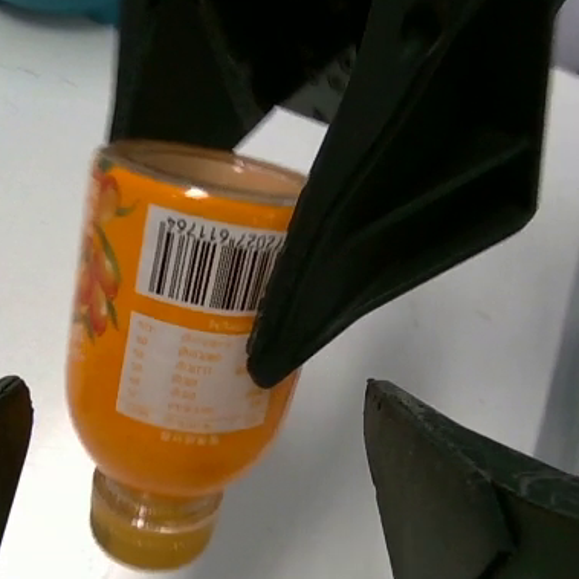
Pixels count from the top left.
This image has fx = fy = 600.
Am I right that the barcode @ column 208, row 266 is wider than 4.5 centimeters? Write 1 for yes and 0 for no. 0
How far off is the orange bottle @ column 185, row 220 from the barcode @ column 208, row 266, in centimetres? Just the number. 1.1
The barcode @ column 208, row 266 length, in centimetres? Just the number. 2.7
